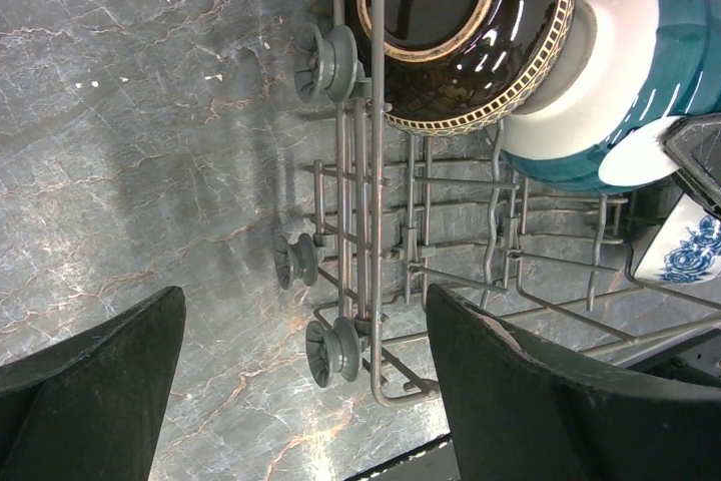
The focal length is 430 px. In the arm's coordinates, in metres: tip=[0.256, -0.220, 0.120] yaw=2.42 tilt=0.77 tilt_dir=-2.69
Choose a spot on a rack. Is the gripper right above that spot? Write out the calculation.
Rack: at (347, 85)
Spot straight below the gripper: (237, 241)
Gap right in the picture ≈ 0.029 m
Gap up in the picture ≈ 0.075 m
Picture right, in the arm's axes = (cos(yaw), sin(yaw)) = (cos(2.42), sin(2.42)) = (-0.751, 0.661)
Picture up, in the arm's axes = (-sin(yaw), cos(yaw)) = (-0.661, -0.751)
Move = gap right * picture right + gap up * picture up = 0.029 * (-0.751, 0.661) + 0.075 * (-0.661, -0.751) = (-0.071, -0.037) m
Goal = tip + move = (0.256, -0.220) + (-0.071, -0.037) = (0.185, -0.257) m
Distance to move = sqrt((-0.071)^2 + (-0.037)^2) = 0.080 m
Lined up (within 0.02 m)? 0.080 >= 0.02, so no
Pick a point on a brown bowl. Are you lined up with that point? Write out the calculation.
Brown bowl: at (472, 49)
Spot straight below the gripper: (237, 241)
Gap right in the picture ≈ 0.074 m
Gap up in the picture ≈ 0.088 m
Picture right, in the arm's axes = (cos(yaw), sin(yaw)) = (cos(2.42), sin(2.42)) = (-0.751, 0.661)
Picture up, in the arm's axes = (-sin(yaw), cos(yaw)) = (-0.661, -0.751)
Move = gap right * picture right + gap up * picture up = 0.074 * (-0.751, 0.661) + 0.088 * (-0.661, -0.751) = (-0.114, -0.017) m
Goal = tip + move = (0.256, -0.220) + (-0.114, -0.017) = (0.142, -0.237) m
Distance to move = sqrt((-0.114)^2 + (-0.017)^2) = 0.115 m
Lined up (within 0.02 m)? 0.115 >= 0.02, so no
